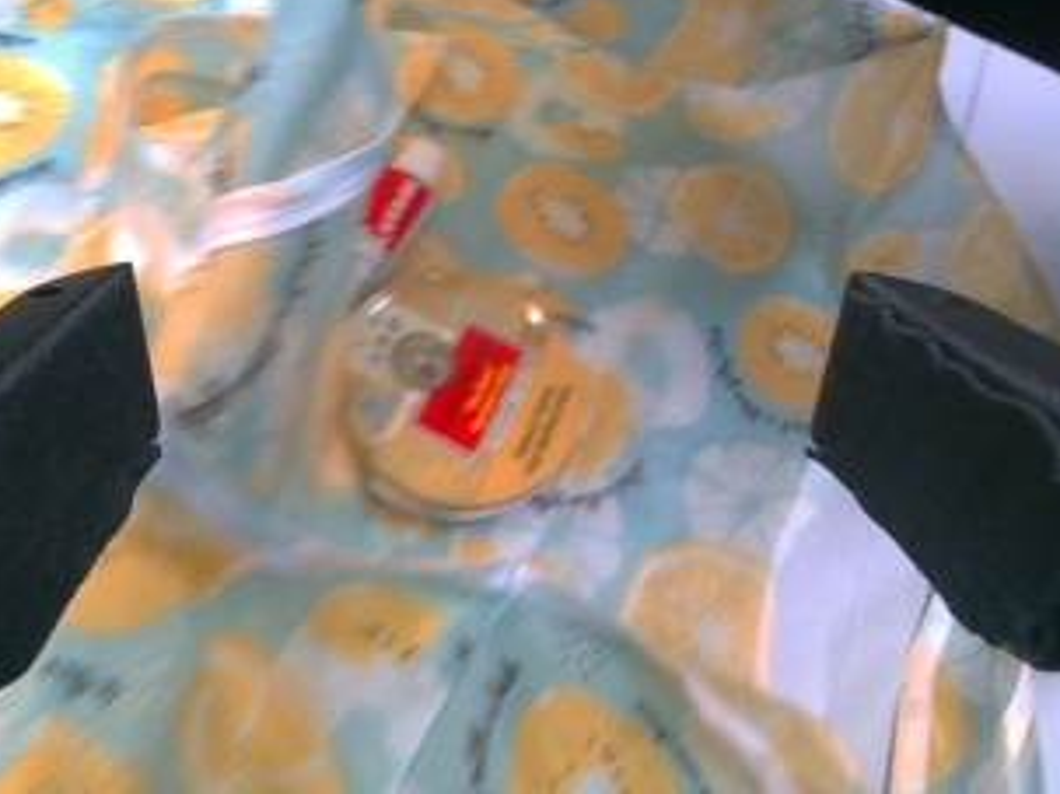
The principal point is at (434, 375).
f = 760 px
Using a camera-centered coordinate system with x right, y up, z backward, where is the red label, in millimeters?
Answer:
(8, -8, -206)
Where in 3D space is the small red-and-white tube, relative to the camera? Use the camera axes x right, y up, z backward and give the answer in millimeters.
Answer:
(-11, 52, -237)
